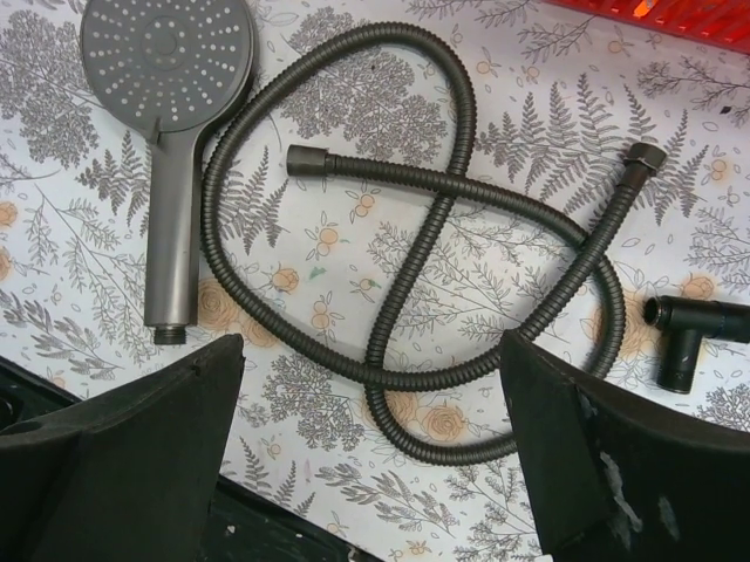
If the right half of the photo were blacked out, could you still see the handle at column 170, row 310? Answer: yes
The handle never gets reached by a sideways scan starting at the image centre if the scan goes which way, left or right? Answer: right
